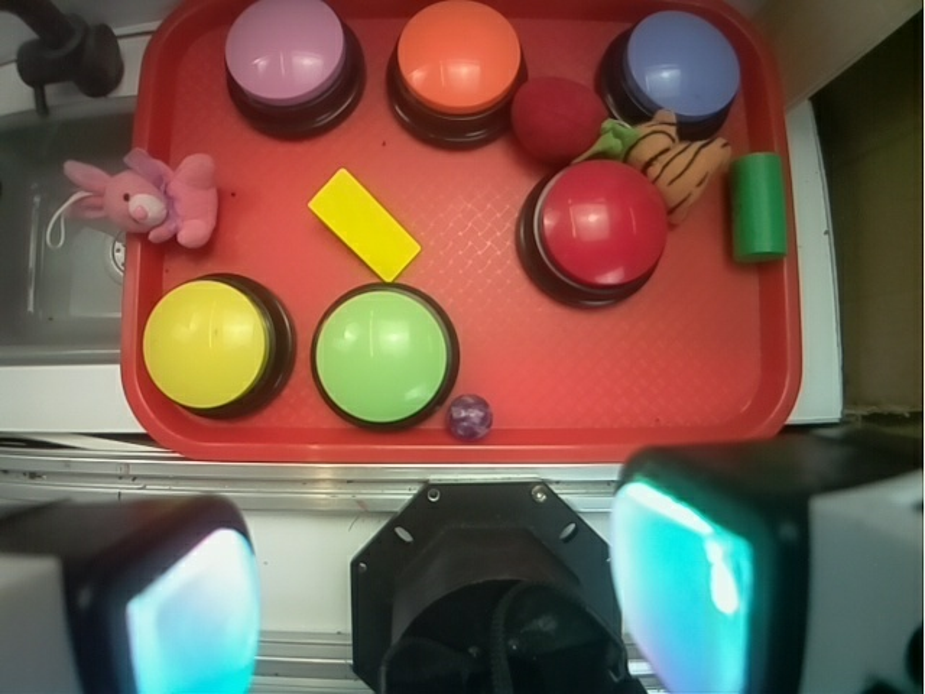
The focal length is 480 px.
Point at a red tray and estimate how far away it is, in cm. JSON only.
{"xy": [694, 391], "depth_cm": 28.7}
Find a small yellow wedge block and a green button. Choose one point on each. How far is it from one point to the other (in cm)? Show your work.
Small yellow wedge block: at (364, 223), depth ~ 27.6 cm
Green button: at (383, 354), depth ~ 25.3 cm
Offset across the image ~ 7.7 cm
Depth offset = 27.6 - 25.3 = 2.3 cm
Total distance = sqrt(offset across the image**2 + depth offset**2) = sqrt(7.7**2 + 2.3**2) = 8.0 cm
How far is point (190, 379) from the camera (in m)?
0.255
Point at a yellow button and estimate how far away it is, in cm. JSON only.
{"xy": [207, 344], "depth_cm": 25.5}
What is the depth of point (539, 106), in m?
0.258
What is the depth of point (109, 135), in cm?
30.0
